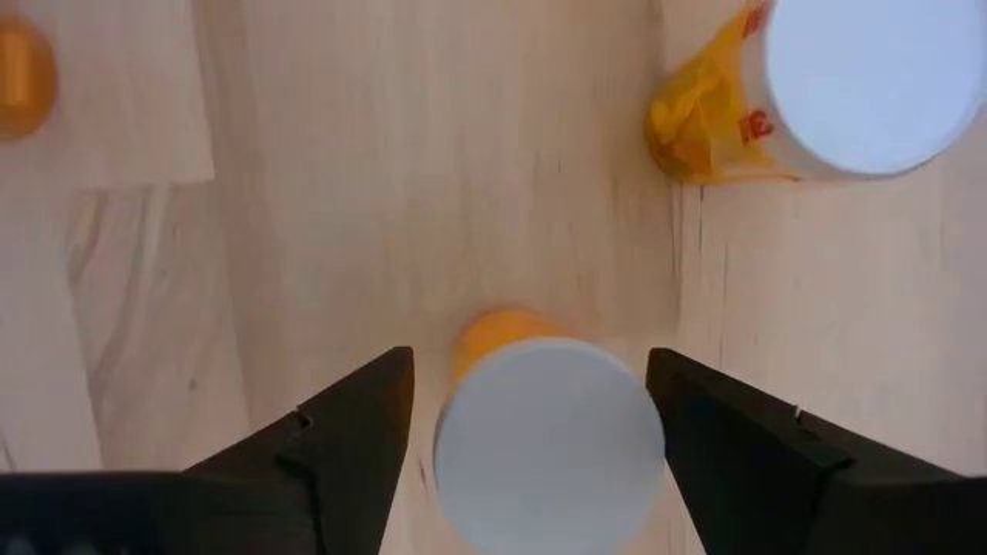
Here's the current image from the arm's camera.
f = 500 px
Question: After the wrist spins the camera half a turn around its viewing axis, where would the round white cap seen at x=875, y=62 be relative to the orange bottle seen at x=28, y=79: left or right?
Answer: left

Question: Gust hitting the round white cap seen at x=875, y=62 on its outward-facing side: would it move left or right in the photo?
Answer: left

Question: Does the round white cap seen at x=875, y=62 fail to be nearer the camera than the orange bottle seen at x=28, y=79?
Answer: no

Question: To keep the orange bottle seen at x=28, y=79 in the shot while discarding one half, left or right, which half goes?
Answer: right

